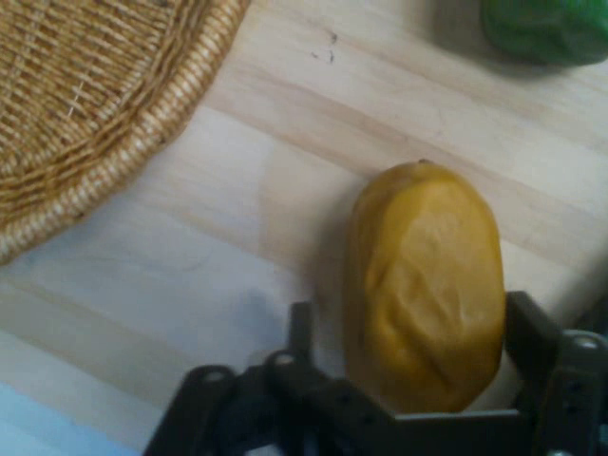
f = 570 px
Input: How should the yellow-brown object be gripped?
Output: Close the jaws gently around its sides so its wrinkled surface isn't crushed.
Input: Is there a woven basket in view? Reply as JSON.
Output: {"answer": true}
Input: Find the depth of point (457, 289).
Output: 18.1 cm.
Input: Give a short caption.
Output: Gripper at a wrinkled yellow-brown object near a basket
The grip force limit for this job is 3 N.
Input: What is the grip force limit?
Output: The grip force limit is 3 N.
